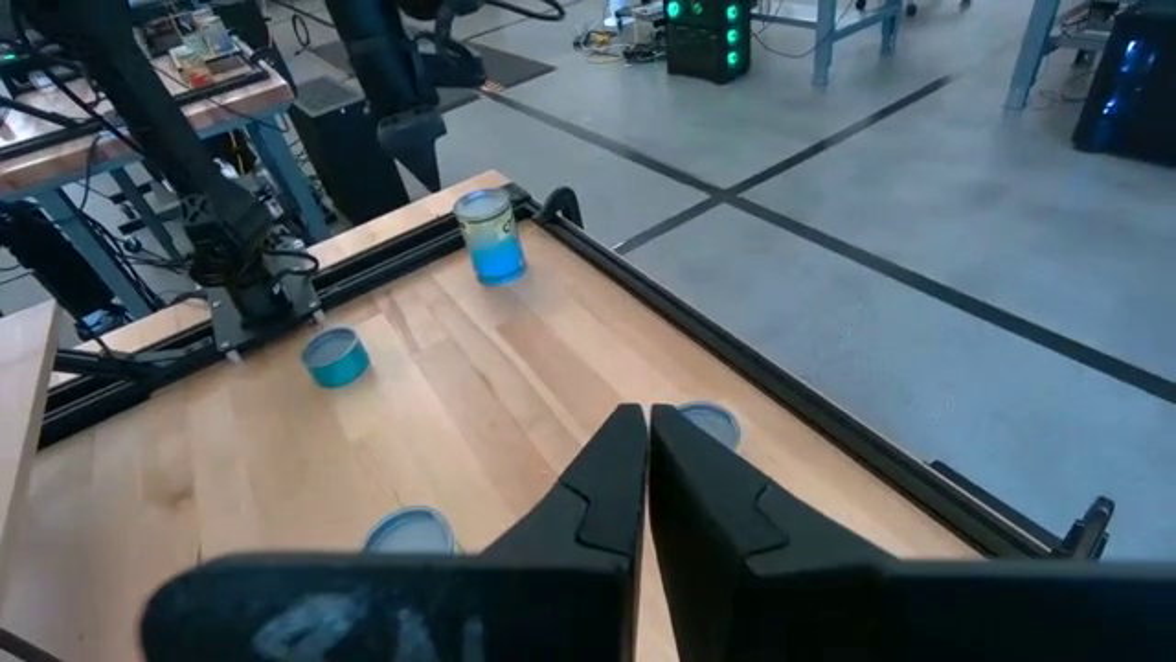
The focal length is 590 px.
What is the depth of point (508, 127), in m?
3.572
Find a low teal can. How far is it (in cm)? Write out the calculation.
Location: (337, 361)
Edges: (310, 372), (361, 343)
Span in pixels = sqrt((361 - 310)**2 + (372 - 343)**2) = 59 px
Physical span ~ 6.0 cm
Distance from the camera = focal length * physical span / span in pixels = 590 * 6.0 / 59 = 60.0 cm
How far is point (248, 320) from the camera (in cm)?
72.7
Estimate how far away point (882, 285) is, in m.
1.940
